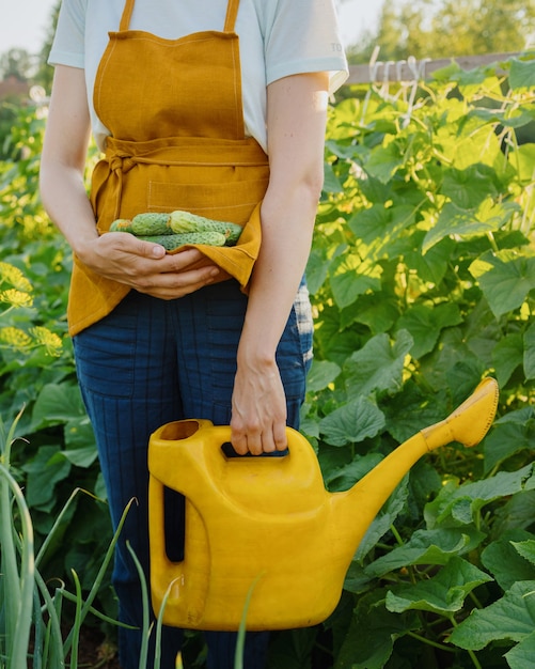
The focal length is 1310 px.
What depth does the camera see the yellow watering can at? around 177 centimeters
How far do you reckon the cucumber located at (185, 239) is from the yellow watering can located at (270, 523)? around 40 centimeters
how far away is the spot at pixel (124, 487) from the spot at pixel (110, 326) around 27 centimeters
